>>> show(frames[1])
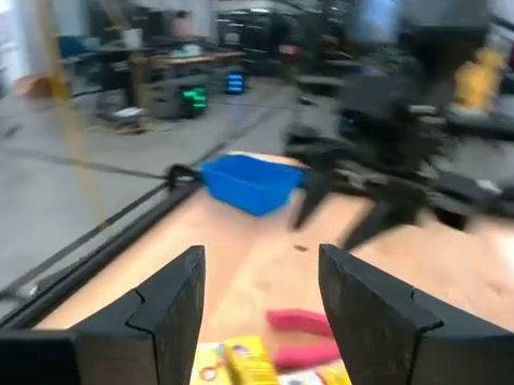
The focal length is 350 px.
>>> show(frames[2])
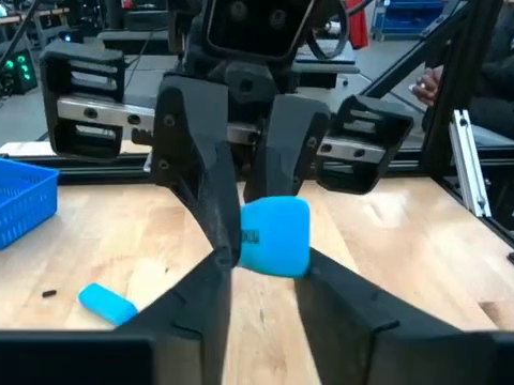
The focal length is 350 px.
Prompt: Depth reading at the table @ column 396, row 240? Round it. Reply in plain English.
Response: Somewhere near 0.4 m.

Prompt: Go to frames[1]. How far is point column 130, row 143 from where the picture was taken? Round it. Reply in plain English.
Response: It's about 3.7 m away.

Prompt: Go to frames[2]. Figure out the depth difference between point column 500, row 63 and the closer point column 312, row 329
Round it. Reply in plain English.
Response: That's about 1.0 m.

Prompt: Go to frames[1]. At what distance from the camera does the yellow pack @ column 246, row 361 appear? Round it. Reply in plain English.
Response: Somewhere near 0.3 m.

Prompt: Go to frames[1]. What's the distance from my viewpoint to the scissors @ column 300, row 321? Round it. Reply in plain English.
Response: The scissors @ column 300, row 321 sits about 0.3 m away.

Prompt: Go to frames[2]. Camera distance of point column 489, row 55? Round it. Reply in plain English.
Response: Looks like 1.1 m.

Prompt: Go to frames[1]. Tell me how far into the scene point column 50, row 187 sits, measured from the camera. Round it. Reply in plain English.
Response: About 2.6 m.

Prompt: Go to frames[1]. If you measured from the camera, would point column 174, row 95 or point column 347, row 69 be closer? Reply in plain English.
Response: Point column 347, row 69, by the look of it.

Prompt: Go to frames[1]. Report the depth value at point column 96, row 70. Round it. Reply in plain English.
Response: About 4.3 m.

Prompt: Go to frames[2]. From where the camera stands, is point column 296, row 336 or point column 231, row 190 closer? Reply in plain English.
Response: point column 231, row 190

